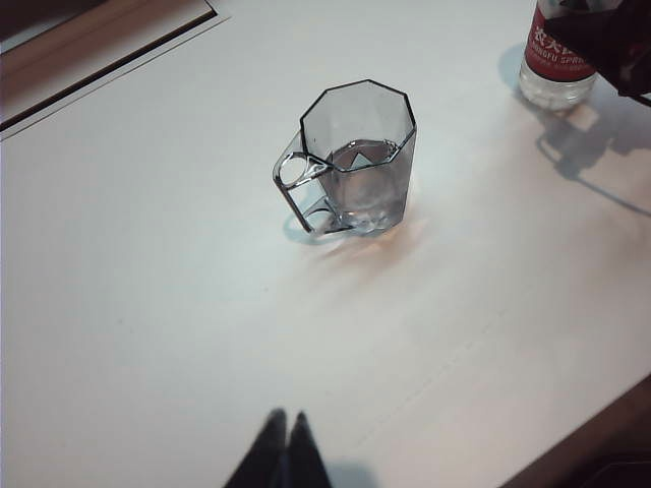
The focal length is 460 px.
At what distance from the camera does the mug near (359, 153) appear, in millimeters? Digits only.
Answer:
390
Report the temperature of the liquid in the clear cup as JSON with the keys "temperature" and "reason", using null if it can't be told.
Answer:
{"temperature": null, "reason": "The temperature of the liquid can't be told from a photo."}
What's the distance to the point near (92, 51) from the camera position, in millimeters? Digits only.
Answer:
566
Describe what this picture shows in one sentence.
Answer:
A clear faceted cup with a handle stands on a white table, with a red-labelled bottle partly in view at the upper right and dark gripper tips at the bottom edge.
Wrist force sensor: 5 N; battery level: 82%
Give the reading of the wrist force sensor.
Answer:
The wrist force sensor reads 5 N.
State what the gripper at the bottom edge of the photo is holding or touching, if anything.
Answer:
The gripper doesn't appear to be holding or touching anything.
